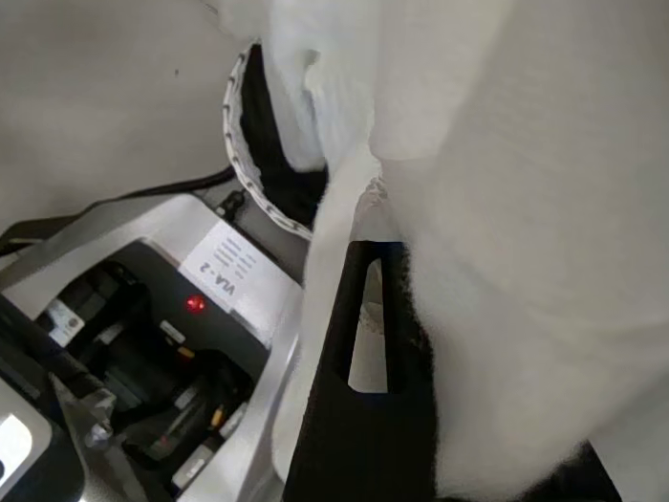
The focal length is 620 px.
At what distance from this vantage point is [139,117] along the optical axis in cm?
115.9

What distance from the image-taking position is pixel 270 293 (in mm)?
952

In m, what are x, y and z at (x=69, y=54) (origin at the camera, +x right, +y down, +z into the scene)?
(-0.502, -0.373, 1.176)

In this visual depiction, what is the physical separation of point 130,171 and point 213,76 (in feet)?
0.771

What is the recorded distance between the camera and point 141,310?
37.92 inches

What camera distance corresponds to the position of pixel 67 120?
1.174 metres

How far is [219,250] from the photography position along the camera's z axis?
0.965 m

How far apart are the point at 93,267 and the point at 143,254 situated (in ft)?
0.262

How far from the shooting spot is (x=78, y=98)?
1173 millimetres

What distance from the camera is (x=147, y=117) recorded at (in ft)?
3.795

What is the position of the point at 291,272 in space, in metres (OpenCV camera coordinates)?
(-0.067, 0.033, 0.989)

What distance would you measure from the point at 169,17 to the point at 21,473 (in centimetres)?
103.0

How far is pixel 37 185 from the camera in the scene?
3.869 ft

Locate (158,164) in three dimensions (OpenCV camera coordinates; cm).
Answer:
(-32.5, -15.9, 115.3)

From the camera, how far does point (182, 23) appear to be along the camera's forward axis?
3.784 feet
